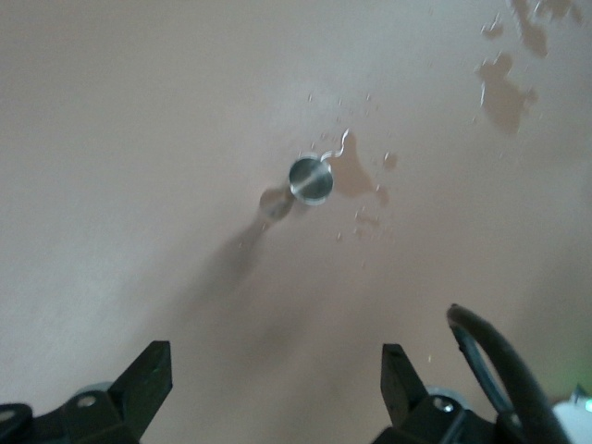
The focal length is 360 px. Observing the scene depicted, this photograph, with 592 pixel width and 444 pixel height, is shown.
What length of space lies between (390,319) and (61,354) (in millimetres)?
393

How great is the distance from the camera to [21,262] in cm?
35.8

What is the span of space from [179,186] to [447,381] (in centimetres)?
45.9

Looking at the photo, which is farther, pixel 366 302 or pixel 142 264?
pixel 366 302

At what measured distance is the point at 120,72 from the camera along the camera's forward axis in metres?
0.416

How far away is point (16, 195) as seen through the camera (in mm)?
363

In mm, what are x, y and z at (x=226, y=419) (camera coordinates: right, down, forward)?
(-83, 220, 405)

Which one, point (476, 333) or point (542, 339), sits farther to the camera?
point (542, 339)

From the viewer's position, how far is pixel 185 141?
43.2 cm

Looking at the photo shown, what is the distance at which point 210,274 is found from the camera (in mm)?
421

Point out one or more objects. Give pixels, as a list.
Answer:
- cable (503,357)

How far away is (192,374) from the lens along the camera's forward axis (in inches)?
15.72

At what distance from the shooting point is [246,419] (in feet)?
1.354

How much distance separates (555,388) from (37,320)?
74.9 centimetres

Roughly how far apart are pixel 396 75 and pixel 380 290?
1.103ft

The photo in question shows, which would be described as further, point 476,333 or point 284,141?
point 284,141

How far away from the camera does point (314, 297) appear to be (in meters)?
0.463

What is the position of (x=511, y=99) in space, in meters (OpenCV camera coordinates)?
(0.389, -0.232, 0.652)
